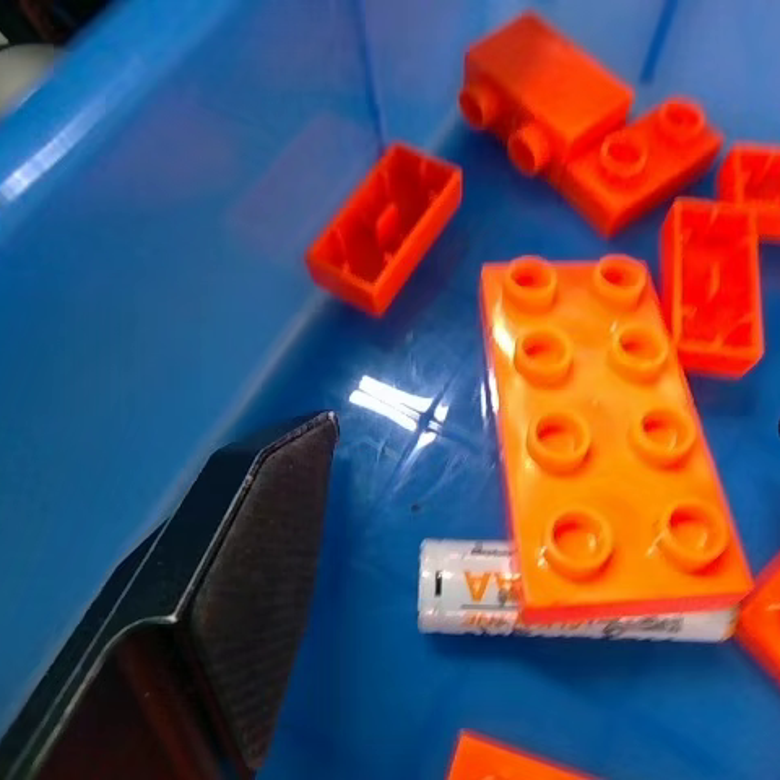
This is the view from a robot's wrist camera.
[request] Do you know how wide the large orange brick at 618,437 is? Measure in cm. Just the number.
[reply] 3.2
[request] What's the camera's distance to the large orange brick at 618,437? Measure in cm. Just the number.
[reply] 10.3
